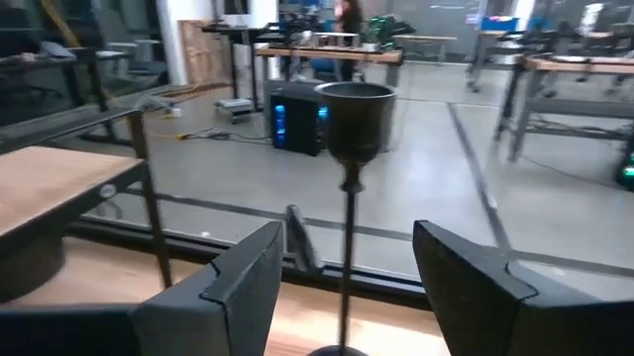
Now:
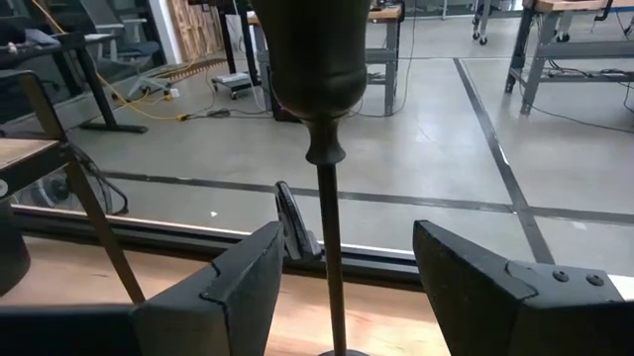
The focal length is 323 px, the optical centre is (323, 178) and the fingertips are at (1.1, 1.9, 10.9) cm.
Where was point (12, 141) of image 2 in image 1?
[103, 156]
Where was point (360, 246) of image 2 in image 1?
[356, 265]
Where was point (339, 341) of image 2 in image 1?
[343, 336]
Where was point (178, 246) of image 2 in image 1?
[185, 250]
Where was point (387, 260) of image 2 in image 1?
[379, 277]
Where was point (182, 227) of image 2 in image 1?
[189, 236]
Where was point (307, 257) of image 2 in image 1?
[312, 270]
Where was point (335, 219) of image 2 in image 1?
[350, 237]
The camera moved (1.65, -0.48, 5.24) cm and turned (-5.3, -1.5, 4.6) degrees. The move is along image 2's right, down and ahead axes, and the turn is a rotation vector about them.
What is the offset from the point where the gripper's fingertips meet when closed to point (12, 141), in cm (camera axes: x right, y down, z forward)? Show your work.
In image 1: (103, 156)
Lens distortion: small
Corrected for the turn = (103, 156) rotated by (5.3, 1.5, -4.6) degrees = (111, 144)
Shift in x = 111 - 12 = 99 px
Pixels from centre = 111 - 323 = -212 px
Depth = (focal length * move right - pixels from centre * move ahead) / shift = (323 * 1.65 - (-212) * 5.24) / 99 = (532.95 - (-1110.88)) / 99 = 1643.83 / 99 = 16.6 cm
Right of the camera ≈ -16.2 cm
Down from the camera ≈ -1.9 cm
Offset = (right, down, depth) - fingertips = (-16.2, -1.9, 16.6) - (1.1, 1.9, 10.9) = (-17.3, -3.8, 5.7) cm
Between the fingers? no
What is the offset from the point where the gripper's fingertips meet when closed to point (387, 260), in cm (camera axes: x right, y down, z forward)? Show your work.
In image 1: (379, 277)
Lens distortion: small
Corrected for the turn = (379, 277) rotated by (5.3, 1.5, -4.6) degrees = (393, 241)
Shift in y = 241 - 260 = -19 px
Pixels from centre = 241 - 178 = 63 px
Depth = (focal length * move down - pixels from centre * move ahead) / shift = (323 * (-0.48) - 63 * 5.24) / (-19) = (-155.04 - 330.12) / (-19) = -485.16 / (-19) = 25.5 cm
Right of the camera = (x - centre x) * depth / focal length = (387 - 323) * 25.5 / 323 = 5.1 cm
Down from the camera = (y - centre y) * depth / focal length = (260 - 178) * 25.5 / 323 = 6.5 cm
Offset = (right, down, depth) - fingertips = (5.1, 6.5, 25.5) - (1.1, 1.9, 10.9) = (4.0, 4.6, 14.6) cm
Between the fingers? no
